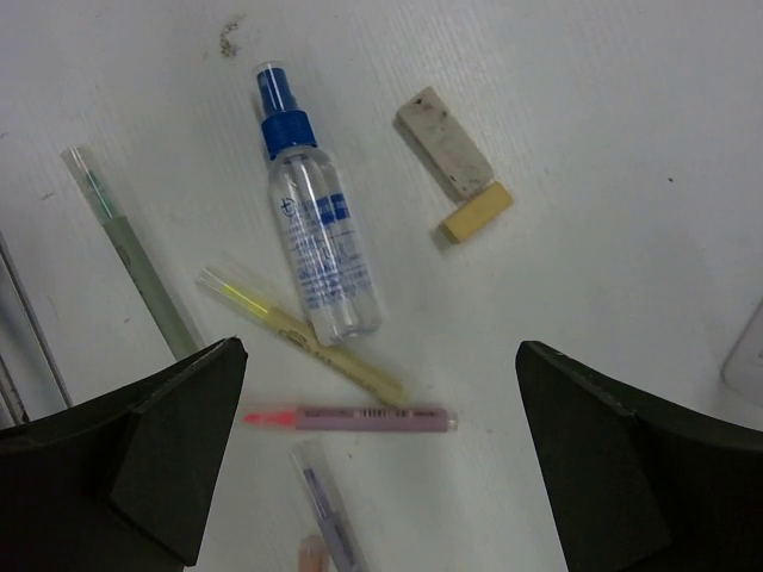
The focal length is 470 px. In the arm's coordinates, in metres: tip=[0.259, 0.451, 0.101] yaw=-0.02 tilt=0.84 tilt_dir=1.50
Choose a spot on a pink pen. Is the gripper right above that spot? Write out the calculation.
Pink pen: at (352, 417)
Where the gripper would land: (370, 323)
Gap right in the picture ≈ -0.009 m
Gap up in the picture ≈ -0.047 m
Picture right, in the arm's axes = (cos(yaw), sin(yaw)) = (cos(-0.02), sin(-0.02)) = (1.000, -0.020)
Picture up, in the arm's axes = (-sin(yaw), cos(yaw)) = (0.020, 1.000)
Move = gap right × picture right + gap up × picture up = -0.009 × (1.000, -0.020) + (-0.047) × (0.020, 1.000) = (-0.010, -0.047) m
New position = tip + move = (0.259, 0.451) + (-0.010, -0.047) = (0.249, 0.404) m
Length of the move = √((-0.010)² + (-0.047)²) = 0.048 m
Lined up (within 0.02 m)? 0.048 ≥ 0.02, so no
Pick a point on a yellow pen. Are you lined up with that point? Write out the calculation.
Yellow pen: at (304, 336)
Where the gripper would land: (370, 323)
Gap right in the picture ≈ -0.033 m
Gap up in the picture ≈ -0.007 m
Picture right, in the arm's axes = (cos(yaw), sin(yaw)) = (cos(-0.02), sin(-0.02)) = (1.000, -0.020)
Picture up, in the arm's axes = (-sin(yaw), cos(yaw)) = (0.020, 1.000)
Move = gap right × picture right + gap up × picture up = -0.033 × (1.000, -0.020) + (-0.007) × (0.020, 1.000) = (-0.033, -0.006) m
New position = tip + move = (0.259, 0.451) + (-0.033, -0.006) = (0.226, 0.445) m
Length of the move = √((-0.033)² + (-0.006)²) = 0.034 m
Lined up (within 0.02 m)? 0.034 ≥ 0.02, so no
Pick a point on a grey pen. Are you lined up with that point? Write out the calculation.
Grey pen: at (328, 518)
Where the gripper would land: (370, 323)
Gap right in the picture ≈ -0.022 m
Gap up in the picture ≈ -0.102 m
Picture right, in the arm's axes = (cos(yaw), sin(yaw)) = (cos(-0.02), sin(-0.02)) = (1.000, -0.020)
Picture up, in the arm's axes = (-sin(yaw), cos(yaw)) = (0.020, 1.000)
Move = gap right × picture right + gap up × picture up = -0.022 × (1.000, -0.020) + (-0.102) × (0.020, 1.000) = (-0.024, -0.102) m
New position = tip + move = (0.259, 0.451) + (-0.024, -0.102) = (0.235, 0.349) m
Length of the move = √((-0.024)² + (-0.102)²) = 0.105 m
Lined up (within 0.02 m)? 0.105 ≥ 0.02, so no
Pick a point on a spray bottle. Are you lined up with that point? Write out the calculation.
Spray bottle: at (320, 256)
Where the gripper would land: (370, 323)
Gap right in the picture ≈ -0.024 m
Gap up in the picture ≈ 0.033 m
Picture right, in the arm's axes = (cos(yaw), sin(yaw)) = (cos(-0.02), sin(-0.02)) = (1.000, -0.020)
Picture up, in the arm's axes = (-sin(yaw), cos(yaw)) = (0.020, 1.000)
Move = gap right × picture right + gap up × picture up = -0.024 × (1.000, -0.020) + 0.033 × (0.020, 1.000) = (-0.023, 0.033) m
New position = tip + move = (0.259, 0.451) + (-0.023, 0.033) = (0.236, 0.484) m
Length of the move = √((-0.023)² + 0.033²) = 0.040 m
Lined up (within 0.02 m)? 0.040 ≥ 0.02, so no
